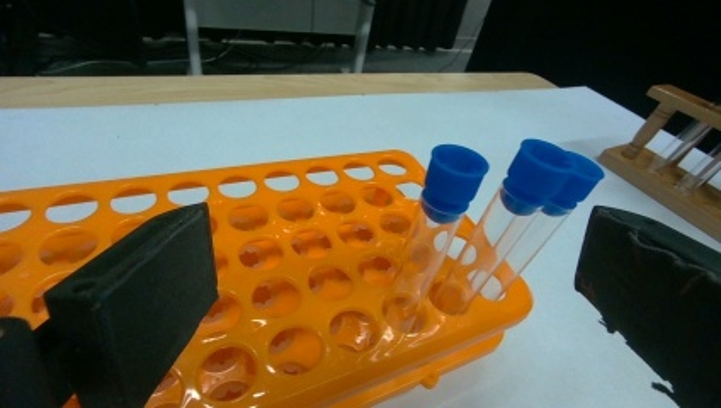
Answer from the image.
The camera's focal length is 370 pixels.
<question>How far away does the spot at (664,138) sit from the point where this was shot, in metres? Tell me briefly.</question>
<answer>From where the picture was taken, the spot at (664,138) is about 0.474 m away.</answer>
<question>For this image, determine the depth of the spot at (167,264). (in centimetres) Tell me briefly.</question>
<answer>Along the camera's viewing axis, the spot at (167,264) is 6.9 cm out.</answer>
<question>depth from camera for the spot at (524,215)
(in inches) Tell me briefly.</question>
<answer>The distance between the lens and the spot at (524,215) is 4.5 in.</answer>
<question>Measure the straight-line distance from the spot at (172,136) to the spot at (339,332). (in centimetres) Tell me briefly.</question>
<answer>Straight-line distance, the spot at (172,136) to the spot at (339,332): 21.9 cm.</answer>
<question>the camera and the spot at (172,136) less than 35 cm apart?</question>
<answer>yes</answer>
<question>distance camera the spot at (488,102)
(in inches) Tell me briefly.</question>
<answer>In this image, the depth of the spot at (488,102) is roughly 17.8 in.</answer>
